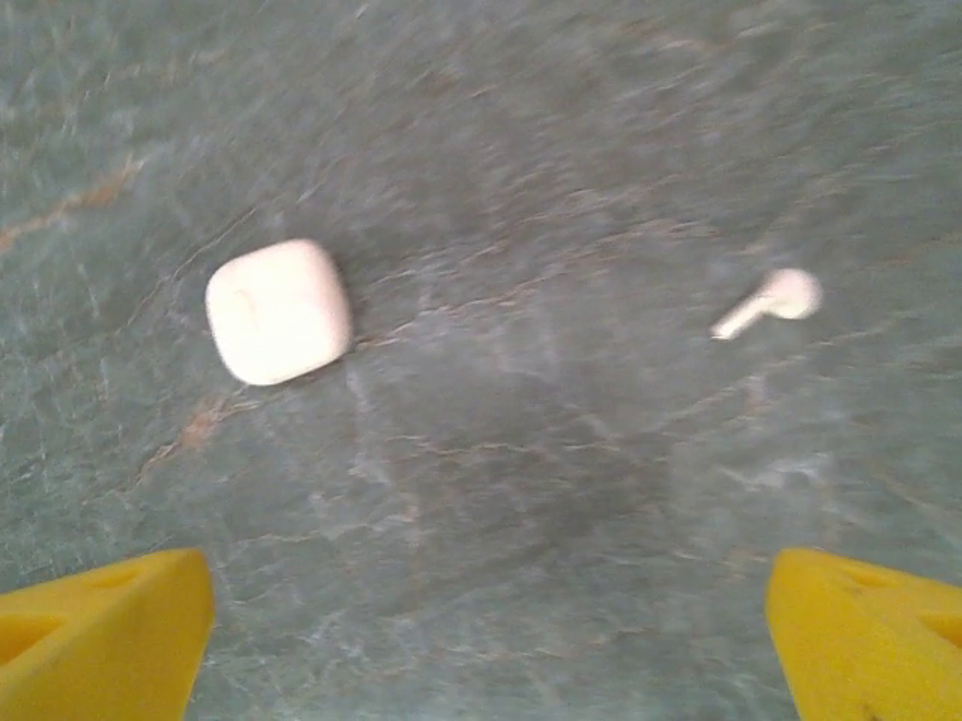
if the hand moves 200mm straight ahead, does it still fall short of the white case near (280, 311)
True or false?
false
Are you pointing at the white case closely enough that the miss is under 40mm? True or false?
false
